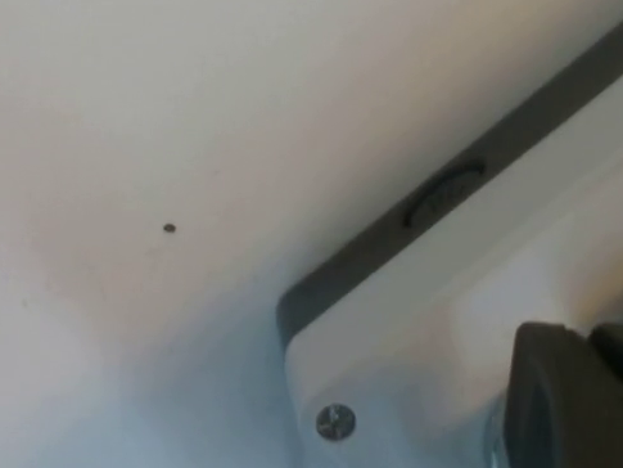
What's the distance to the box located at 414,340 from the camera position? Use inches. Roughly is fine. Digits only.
6
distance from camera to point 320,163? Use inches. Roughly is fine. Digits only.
8
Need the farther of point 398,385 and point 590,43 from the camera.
point 590,43
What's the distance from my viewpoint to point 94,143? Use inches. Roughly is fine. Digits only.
8
